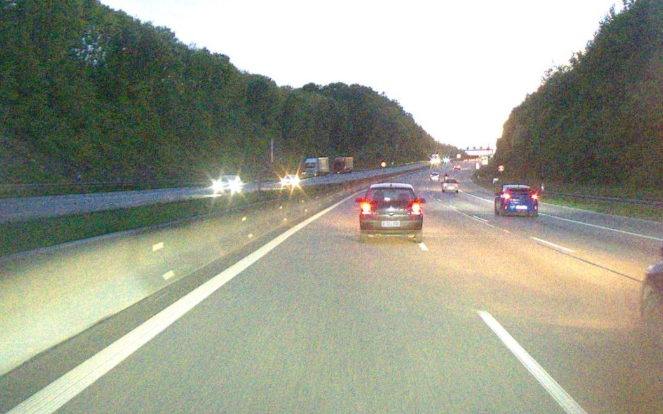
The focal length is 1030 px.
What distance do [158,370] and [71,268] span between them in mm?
2657

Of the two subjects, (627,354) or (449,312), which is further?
(449,312)

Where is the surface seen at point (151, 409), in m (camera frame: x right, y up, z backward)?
(-1.19, -1.28, -6.91)

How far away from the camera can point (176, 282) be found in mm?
14922

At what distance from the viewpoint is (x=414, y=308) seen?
12422 millimetres

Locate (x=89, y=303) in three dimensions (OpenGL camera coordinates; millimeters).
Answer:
(-2494, -945, -10716)

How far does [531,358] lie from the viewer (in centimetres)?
897

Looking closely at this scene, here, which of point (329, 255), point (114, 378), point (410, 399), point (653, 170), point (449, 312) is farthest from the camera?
point (653, 170)

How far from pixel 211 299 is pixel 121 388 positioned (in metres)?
5.56

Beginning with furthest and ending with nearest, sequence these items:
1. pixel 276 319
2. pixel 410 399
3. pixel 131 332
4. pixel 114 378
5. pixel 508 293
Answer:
1. pixel 508 293
2. pixel 276 319
3. pixel 131 332
4. pixel 114 378
5. pixel 410 399

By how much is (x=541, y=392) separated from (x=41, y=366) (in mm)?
3951

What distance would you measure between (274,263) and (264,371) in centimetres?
1048

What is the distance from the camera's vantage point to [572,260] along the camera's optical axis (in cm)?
2041

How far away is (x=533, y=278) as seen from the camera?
54.2 ft

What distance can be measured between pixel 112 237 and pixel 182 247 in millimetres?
4582

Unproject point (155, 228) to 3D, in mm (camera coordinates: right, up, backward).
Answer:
(-2514, -287, -14806)

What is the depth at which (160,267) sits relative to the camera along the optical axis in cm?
1474

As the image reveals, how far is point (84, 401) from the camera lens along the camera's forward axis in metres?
7.07

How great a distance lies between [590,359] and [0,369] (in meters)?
4.89

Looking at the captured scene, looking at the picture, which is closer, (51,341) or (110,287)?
(51,341)

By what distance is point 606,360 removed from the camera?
891cm

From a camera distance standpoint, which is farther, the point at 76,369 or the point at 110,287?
the point at 110,287

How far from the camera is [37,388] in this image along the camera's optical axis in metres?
7.46
